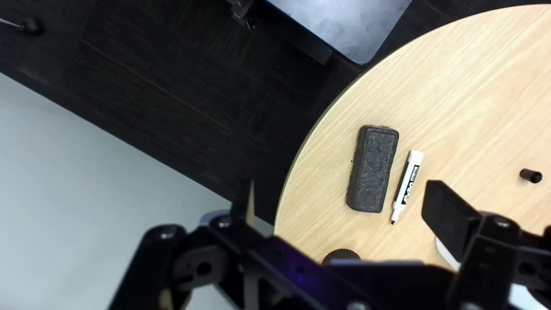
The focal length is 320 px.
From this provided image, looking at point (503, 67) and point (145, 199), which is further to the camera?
point (145, 199)

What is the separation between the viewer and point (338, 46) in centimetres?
43.0

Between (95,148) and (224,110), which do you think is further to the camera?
(224,110)

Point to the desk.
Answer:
(473,86)

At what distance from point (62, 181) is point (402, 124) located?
764 mm

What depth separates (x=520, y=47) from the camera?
443mm

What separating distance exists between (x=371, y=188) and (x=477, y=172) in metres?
0.174

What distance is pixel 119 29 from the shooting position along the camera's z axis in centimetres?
110.9

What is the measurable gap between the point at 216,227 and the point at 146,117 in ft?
3.875

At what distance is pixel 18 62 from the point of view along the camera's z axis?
1121mm

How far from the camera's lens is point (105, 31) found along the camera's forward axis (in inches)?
43.69

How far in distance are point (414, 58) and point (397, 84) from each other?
0.041 m

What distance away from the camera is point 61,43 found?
1.115m

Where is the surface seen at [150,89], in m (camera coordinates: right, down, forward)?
(-0.466, -0.245, 1.159)

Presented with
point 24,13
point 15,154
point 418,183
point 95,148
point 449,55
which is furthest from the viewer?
point 24,13

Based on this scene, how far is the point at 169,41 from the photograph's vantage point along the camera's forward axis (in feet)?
3.677

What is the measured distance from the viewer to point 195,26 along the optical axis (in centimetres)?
110.9

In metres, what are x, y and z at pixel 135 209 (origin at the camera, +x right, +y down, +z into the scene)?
(-0.370, 0.137, 0.821)
